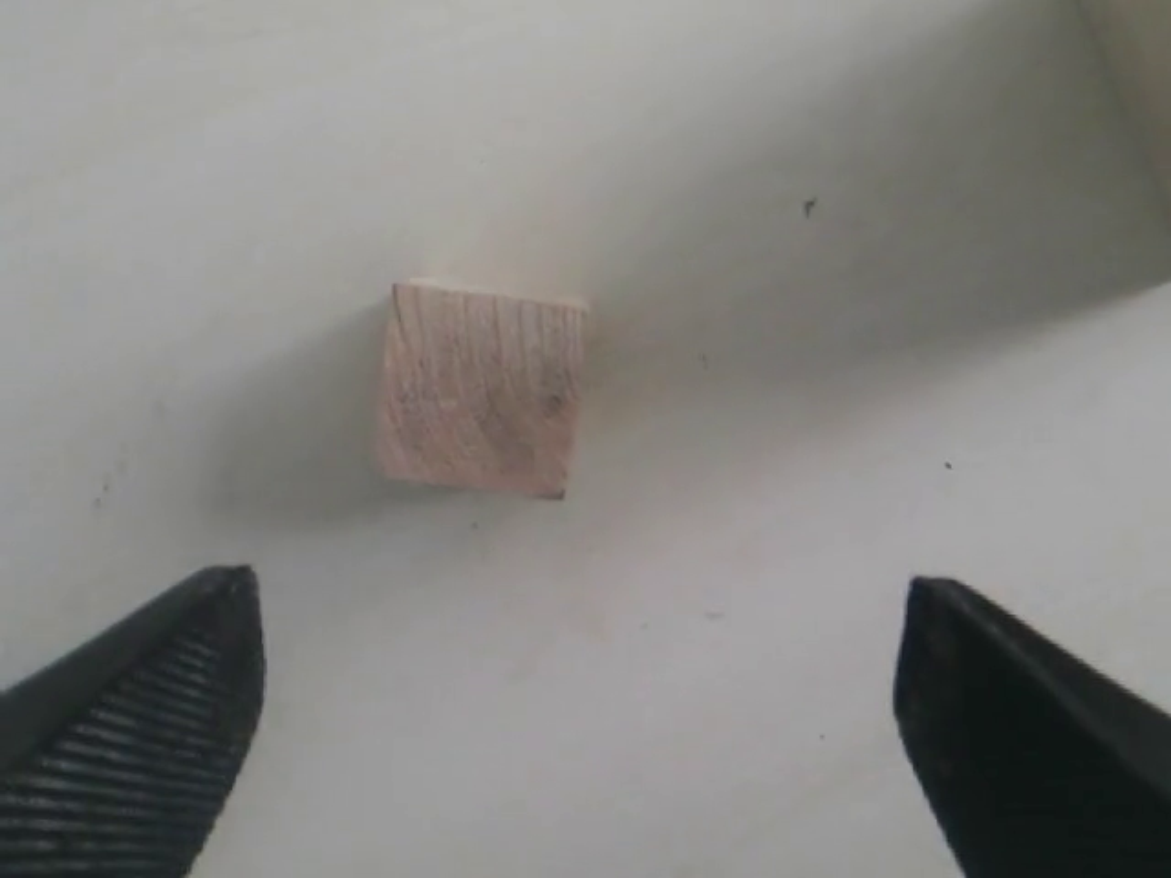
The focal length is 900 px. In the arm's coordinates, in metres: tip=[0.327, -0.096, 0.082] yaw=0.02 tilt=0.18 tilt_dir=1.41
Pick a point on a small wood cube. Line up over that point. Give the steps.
Small wood cube: at (482, 370)
Going straight down, the gripper lands at: (575, 450)
Offset right in the image ≈ -0.019 m
Offset up in the image ≈ 0.026 m
Image right, in the arm's axes = (cos(yaw), sin(yaw)) = (cos(0.02), sin(0.02)) = (1.000, 0.020)
Image up, in the arm's axes = (-sin(yaw), cos(yaw)) = (-0.020, 1.000)
Move = offset right × image right + offset up × image up = -0.019 × (1.000, 0.020) + 0.026 × (-0.020, 1.000) = (-0.020, 0.026) m
New position = tip + move = (0.327, -0.096) + (-0.020, 0.026) = (0.307, -0.070) m
Distance to move = √((-0.020)² + 0.026²) = 0.033 m
Lined up before moving (within 0.02 m)? 0.033 ≥ 0.02, so no
